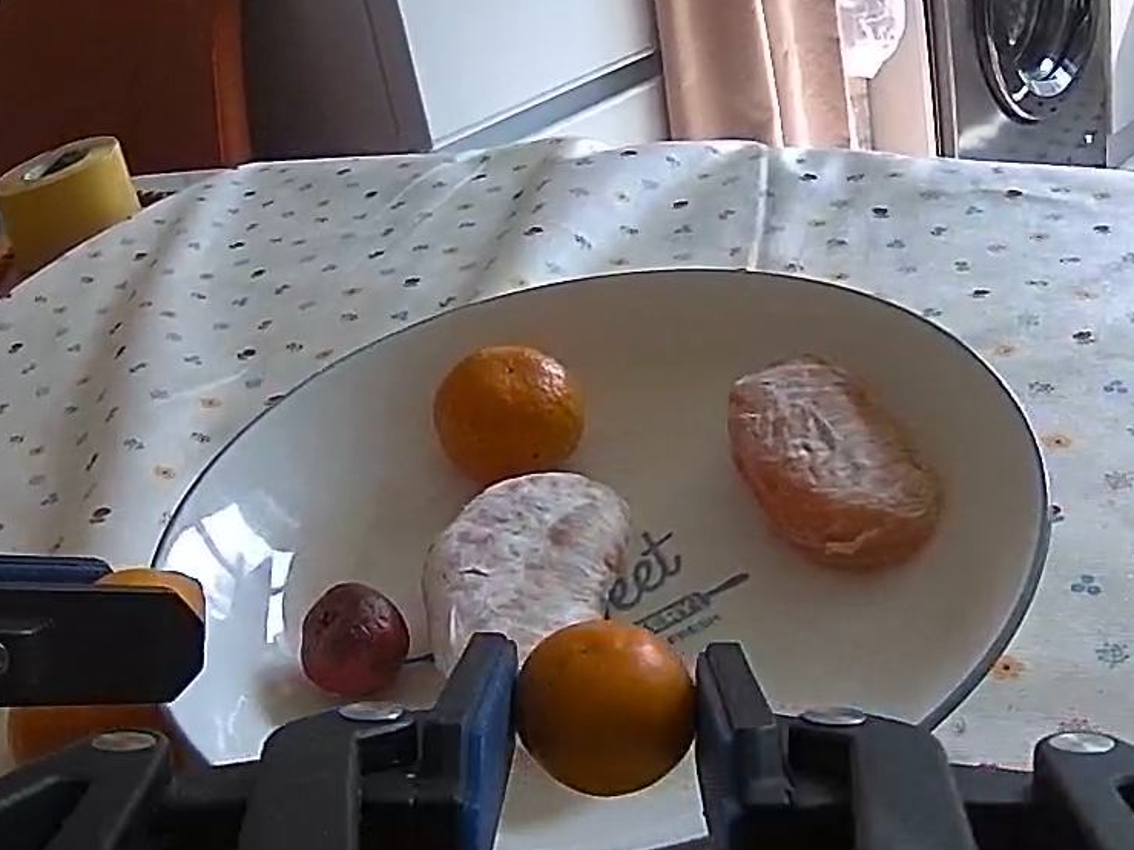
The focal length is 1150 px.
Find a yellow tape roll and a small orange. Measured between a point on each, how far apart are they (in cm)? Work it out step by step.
Yellow tape roll: at (63, 195), depth ~ 56.9 cm
Small orange: at (507, 410), depth ~ 30.5 cm
Offset across the image ~ 29.4 cm
Depth offset = 56.9 - 30.5 = 26.4 cm
Distance = sqrt(offset across the image**2 + depth offset**2) = sqrt(29.4**2 + 26.4**2) = 39.5 cm
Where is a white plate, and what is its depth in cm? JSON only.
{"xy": [336, 487], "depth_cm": 31.3}
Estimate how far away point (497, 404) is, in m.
0.305
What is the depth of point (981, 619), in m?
0.210
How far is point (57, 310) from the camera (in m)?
0.504
